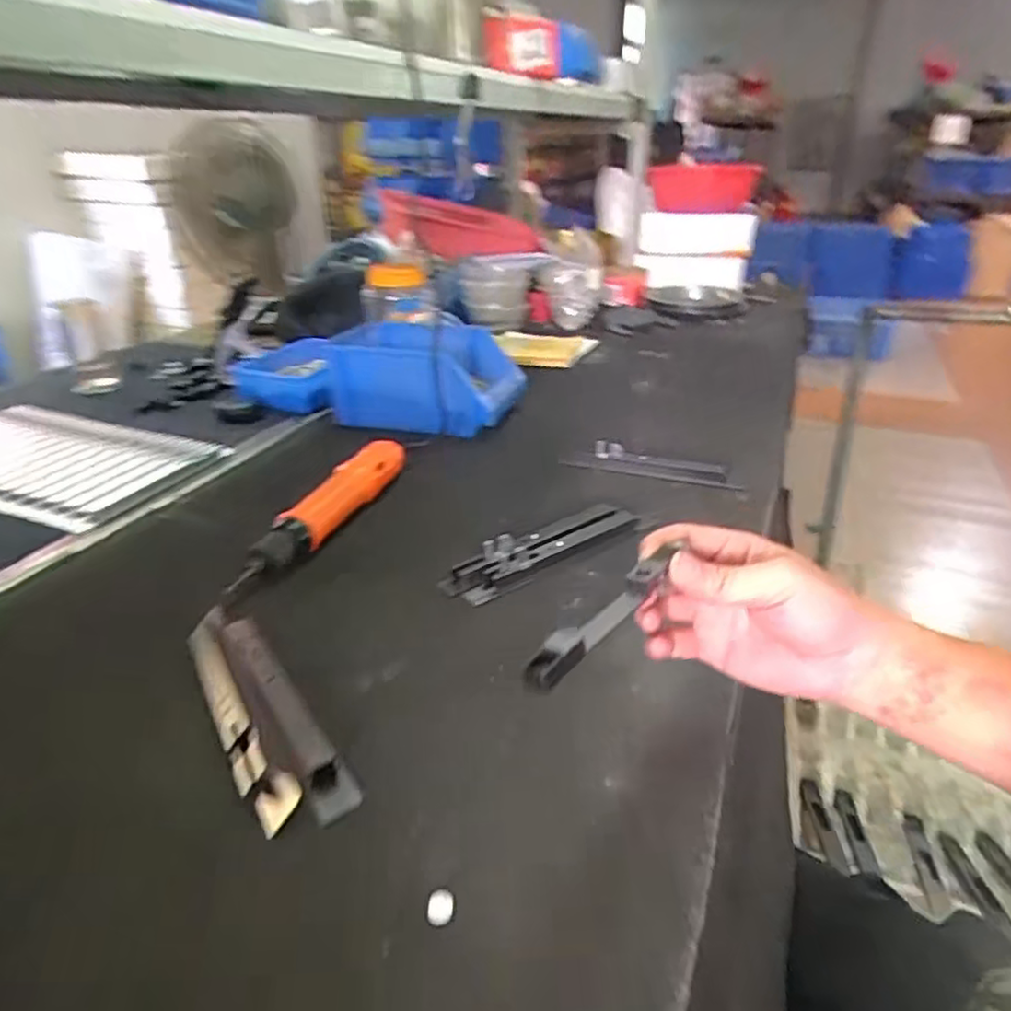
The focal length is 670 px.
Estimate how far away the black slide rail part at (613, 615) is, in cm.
34.5
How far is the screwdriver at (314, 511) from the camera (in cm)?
66.5
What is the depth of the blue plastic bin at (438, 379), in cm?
93.3
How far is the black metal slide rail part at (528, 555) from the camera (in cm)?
61.9
